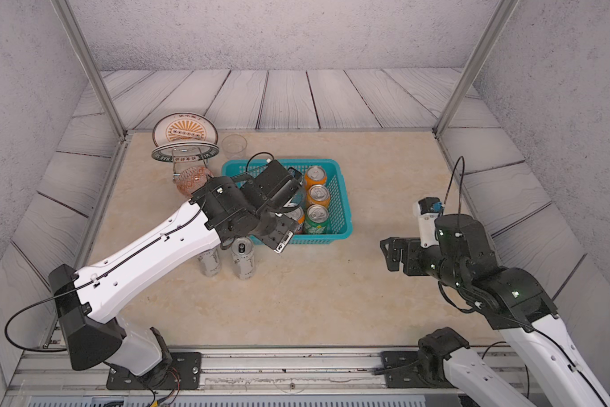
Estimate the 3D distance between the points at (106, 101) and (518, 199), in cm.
127.1
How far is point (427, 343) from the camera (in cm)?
66.4
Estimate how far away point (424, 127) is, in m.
1.262
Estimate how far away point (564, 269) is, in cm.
75.5
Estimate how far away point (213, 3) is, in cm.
92.1
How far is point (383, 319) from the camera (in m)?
0.820
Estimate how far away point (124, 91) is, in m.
1.140
